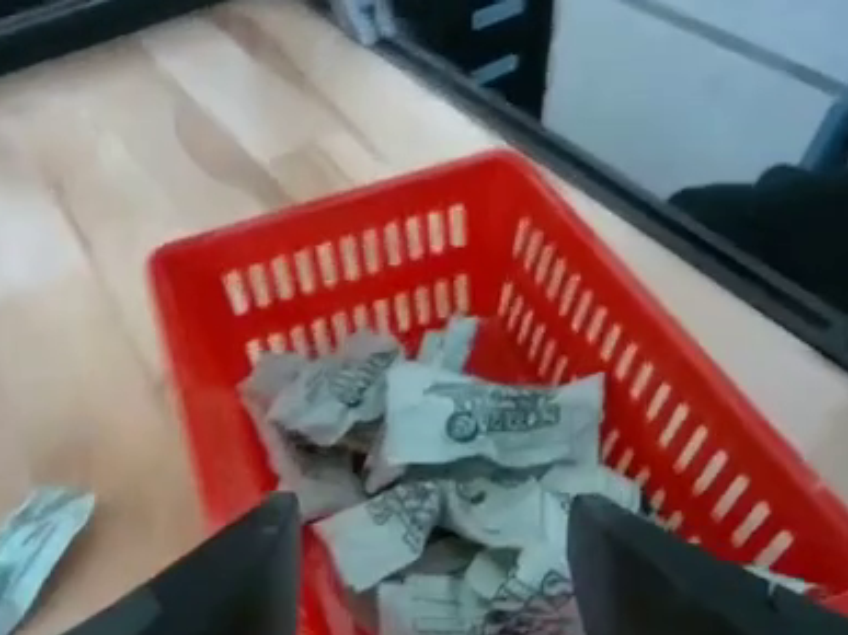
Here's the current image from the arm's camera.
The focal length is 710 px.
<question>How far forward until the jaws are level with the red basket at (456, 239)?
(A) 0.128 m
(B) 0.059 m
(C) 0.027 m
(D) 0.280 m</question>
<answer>A</answer>
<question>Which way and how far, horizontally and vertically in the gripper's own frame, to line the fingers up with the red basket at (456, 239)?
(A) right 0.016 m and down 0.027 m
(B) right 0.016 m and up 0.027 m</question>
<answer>B</answer>
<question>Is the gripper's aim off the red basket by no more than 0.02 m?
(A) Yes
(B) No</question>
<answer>B</answer>
